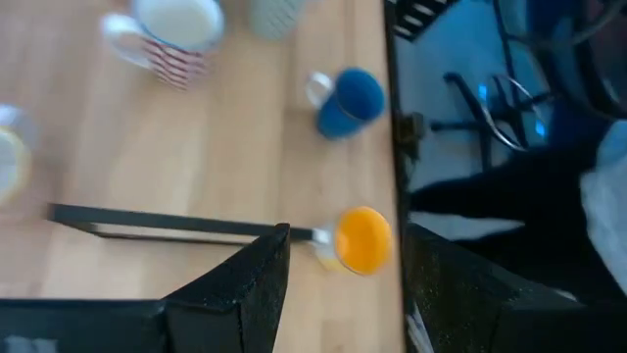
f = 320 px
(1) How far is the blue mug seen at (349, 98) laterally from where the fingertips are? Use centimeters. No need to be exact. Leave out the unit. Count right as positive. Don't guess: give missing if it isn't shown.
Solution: +4
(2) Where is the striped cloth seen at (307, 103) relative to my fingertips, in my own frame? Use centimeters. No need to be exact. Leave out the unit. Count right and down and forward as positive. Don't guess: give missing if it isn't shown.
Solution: missing
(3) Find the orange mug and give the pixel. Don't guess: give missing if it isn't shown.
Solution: (362, 238)
